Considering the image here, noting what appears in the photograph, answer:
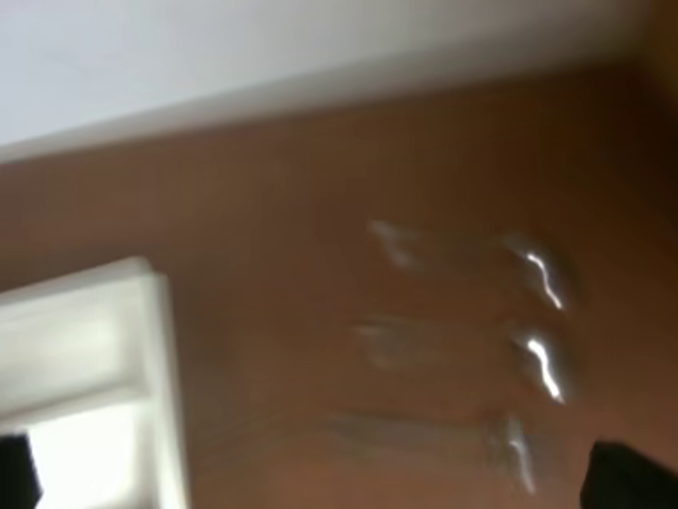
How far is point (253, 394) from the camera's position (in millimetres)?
485

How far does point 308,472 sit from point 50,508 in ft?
0.665

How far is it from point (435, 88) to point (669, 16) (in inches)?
10.54

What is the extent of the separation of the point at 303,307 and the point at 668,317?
1.055 ft

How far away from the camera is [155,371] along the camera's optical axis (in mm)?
448

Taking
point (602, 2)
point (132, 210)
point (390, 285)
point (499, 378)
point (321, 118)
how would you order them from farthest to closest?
point (602, 2) → point (321, 118) → point (132, 210) → point (390, 285) → point (499, 378)

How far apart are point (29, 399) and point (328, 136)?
1.305 ft

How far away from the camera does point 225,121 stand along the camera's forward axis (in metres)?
0.661

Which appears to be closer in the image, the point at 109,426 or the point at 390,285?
the point at 109,426

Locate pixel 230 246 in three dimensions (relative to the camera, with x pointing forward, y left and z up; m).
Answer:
(0.567, 0.108, 0.008)

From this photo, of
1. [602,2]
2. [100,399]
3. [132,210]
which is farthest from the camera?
[602,2]

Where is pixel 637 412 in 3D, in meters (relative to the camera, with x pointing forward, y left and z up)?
(0.477, -0.240, -0.127)

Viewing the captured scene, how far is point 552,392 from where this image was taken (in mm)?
486

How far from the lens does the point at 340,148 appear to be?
25.02 inches

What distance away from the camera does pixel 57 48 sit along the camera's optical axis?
0.569 metres

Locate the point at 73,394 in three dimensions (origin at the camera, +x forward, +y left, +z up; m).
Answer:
(0.482, 0.228, -0.120)

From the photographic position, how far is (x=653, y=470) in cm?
8.1

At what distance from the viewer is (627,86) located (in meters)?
0.683

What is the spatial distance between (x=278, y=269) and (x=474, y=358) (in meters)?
0.195

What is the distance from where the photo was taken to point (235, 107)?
67.3 centimetres

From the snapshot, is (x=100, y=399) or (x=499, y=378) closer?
(x=100, y=399)

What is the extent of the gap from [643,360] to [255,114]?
465 millimetres

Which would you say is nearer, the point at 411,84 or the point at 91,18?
the point at 91,18
